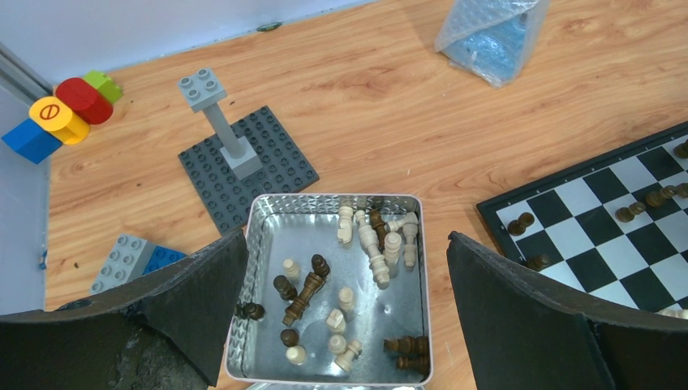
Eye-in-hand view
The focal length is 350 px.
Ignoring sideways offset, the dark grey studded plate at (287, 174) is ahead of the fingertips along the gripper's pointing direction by 20.0 cm.
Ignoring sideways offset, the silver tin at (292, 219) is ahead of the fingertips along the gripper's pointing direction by 14.8 cm.
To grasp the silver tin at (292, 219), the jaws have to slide left.
